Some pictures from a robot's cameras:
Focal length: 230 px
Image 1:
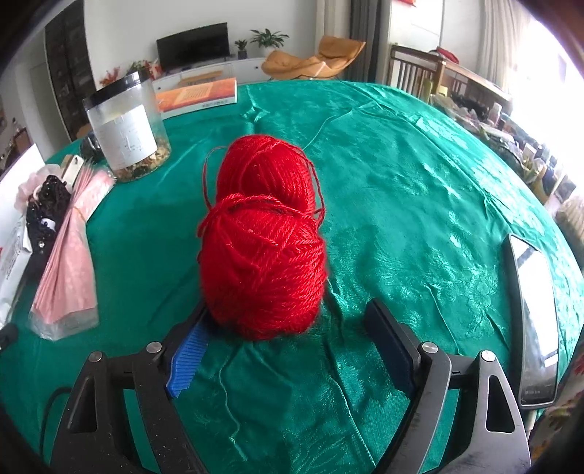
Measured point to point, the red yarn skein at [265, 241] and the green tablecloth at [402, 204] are 0.138m apart.
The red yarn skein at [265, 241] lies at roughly 0.081m from the camera.
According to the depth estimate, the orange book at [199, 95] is 0.335m from the camera.
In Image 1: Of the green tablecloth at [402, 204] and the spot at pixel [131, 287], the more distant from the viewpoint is the green tablecloth at [402, 204].
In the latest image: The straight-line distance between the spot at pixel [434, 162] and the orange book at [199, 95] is 0.404m.
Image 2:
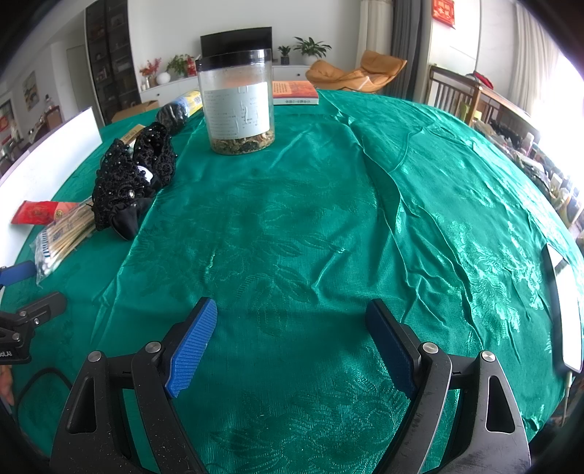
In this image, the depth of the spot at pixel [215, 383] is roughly 0.090m.
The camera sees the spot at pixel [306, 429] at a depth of 0.076m.
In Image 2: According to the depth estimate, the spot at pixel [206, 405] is 0.082m from the camera.
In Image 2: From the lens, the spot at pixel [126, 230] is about 0.145m away.
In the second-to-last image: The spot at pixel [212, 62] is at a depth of 1.878m.
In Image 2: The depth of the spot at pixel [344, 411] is 0.080m.
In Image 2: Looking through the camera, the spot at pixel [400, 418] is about 0.074m away.
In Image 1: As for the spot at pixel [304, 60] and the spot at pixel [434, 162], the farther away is the spot at pixel [304, 60].
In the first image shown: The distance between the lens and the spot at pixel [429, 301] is 0.115m.
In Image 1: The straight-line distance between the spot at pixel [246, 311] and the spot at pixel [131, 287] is 0.098m.
